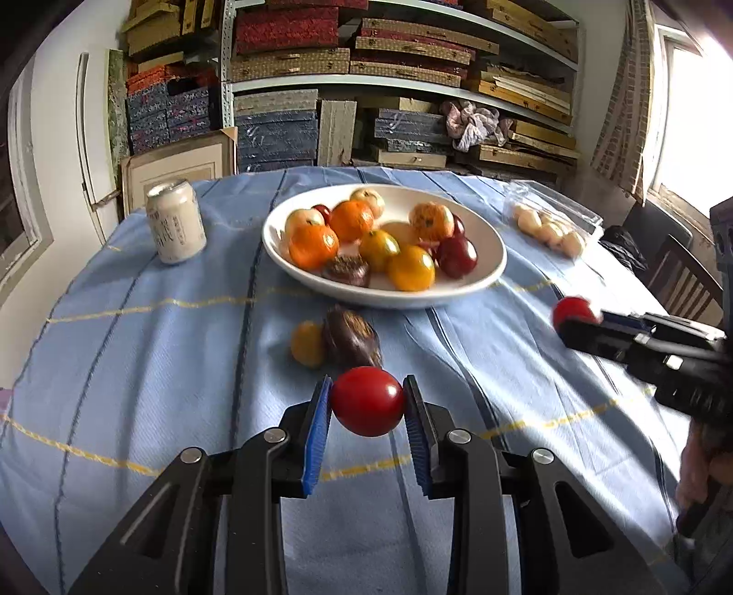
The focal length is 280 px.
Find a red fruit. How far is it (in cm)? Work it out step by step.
Position in the image: (367, 399)
Edges: (343, 425), (392, 376)
Size in pixels = √((392 − 343)² + (425 − 376)²) = 69 px
Physical size ≈ 2.9 cm
Distance from the camera = focal length × physical size / size in pixels = 280 × 2.9 / 69 = 11.8 cm
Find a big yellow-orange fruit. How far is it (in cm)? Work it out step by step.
Position in the image: (411, 271)
Edges: (387, 268), (434, 268)
Size in pixels = 434 − 387 = 47 px
Physical size ≈ 4.0 cm
Distance from the camera = focal length × physical size / size in pixels = 280 × 4.0 / 47 = 23.8 cm
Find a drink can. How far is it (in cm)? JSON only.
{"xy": [172, 207], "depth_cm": 23.4}
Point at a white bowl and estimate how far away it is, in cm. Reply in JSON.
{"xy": [401, 199], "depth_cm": 38.0}
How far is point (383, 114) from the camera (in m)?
1.098
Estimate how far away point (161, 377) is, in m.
0.168
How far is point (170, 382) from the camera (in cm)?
16.6
